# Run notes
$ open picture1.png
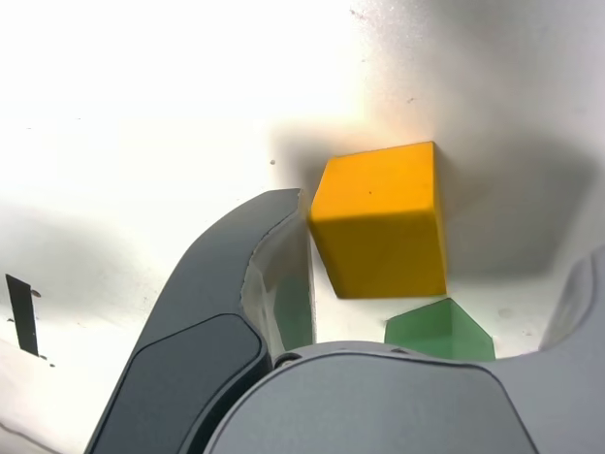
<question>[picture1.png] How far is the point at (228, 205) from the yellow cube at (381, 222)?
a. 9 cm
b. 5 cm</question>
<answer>a</answer>
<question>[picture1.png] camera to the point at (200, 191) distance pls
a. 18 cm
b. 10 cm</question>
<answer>a</answer>
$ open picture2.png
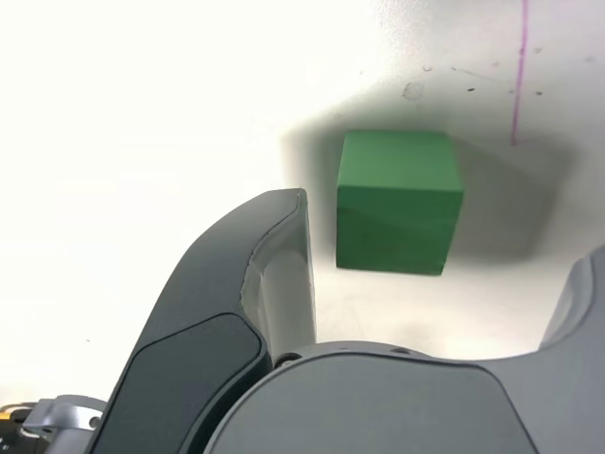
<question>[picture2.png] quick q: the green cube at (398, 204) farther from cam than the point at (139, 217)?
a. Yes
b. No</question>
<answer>b</answer>
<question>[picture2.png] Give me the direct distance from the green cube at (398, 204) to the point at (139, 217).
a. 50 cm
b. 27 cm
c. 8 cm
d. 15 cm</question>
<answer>d</answer>
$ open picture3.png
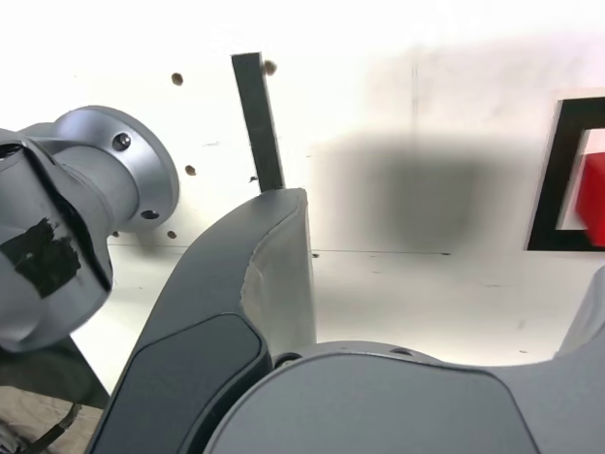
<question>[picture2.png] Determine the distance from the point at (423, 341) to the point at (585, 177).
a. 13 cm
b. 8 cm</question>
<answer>a</answer>
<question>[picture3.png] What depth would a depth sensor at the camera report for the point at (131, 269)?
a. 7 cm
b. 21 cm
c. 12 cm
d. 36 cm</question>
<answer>d</answer>
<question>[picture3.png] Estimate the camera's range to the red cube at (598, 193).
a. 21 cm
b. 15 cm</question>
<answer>a</answer>
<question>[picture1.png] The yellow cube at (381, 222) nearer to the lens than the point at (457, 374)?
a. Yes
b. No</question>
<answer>b</answer>
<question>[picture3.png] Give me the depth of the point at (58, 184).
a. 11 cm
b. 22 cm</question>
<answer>b</answer>
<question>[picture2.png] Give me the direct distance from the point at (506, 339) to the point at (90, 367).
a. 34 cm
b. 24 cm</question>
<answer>a</answer>
